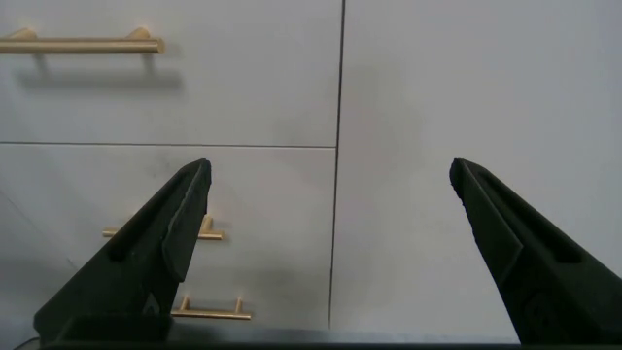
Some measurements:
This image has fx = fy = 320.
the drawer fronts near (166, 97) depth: 27.0 centimeters
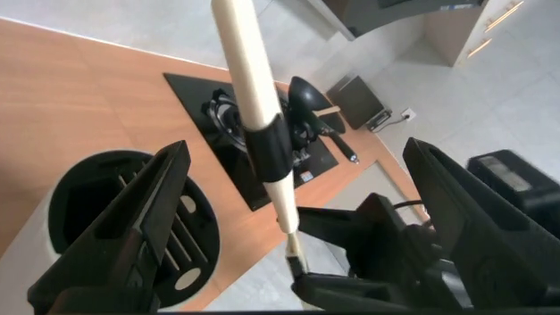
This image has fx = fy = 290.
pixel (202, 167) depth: 65.8 centimeters
